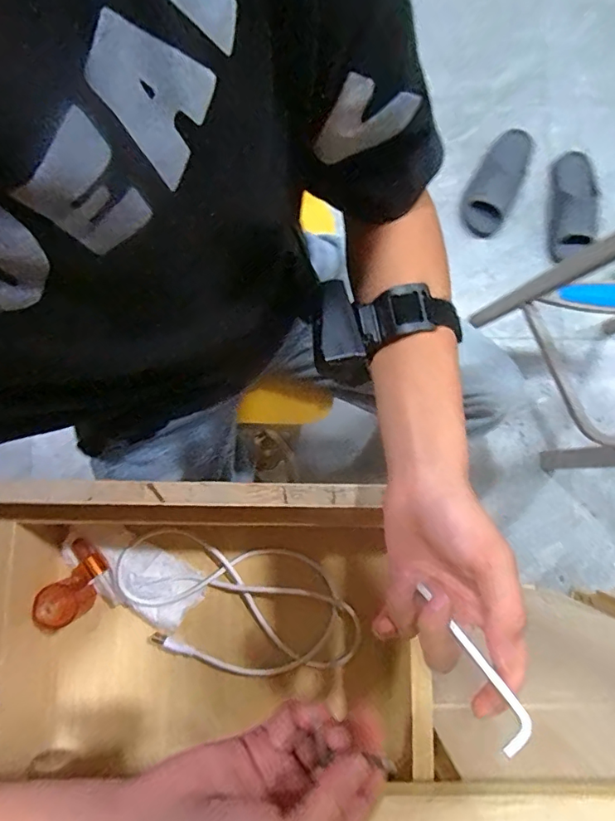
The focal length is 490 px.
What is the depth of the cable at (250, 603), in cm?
45.2
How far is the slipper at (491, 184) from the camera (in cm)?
112.6
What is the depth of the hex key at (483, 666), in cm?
27.8
